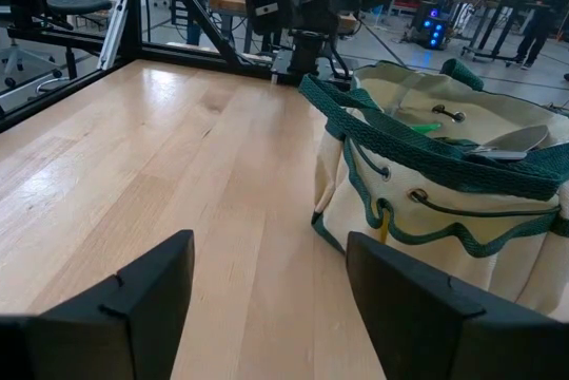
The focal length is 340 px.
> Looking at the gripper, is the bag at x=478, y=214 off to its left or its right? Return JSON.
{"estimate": "right"}
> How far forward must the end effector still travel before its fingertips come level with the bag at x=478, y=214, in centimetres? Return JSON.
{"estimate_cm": 5.2}
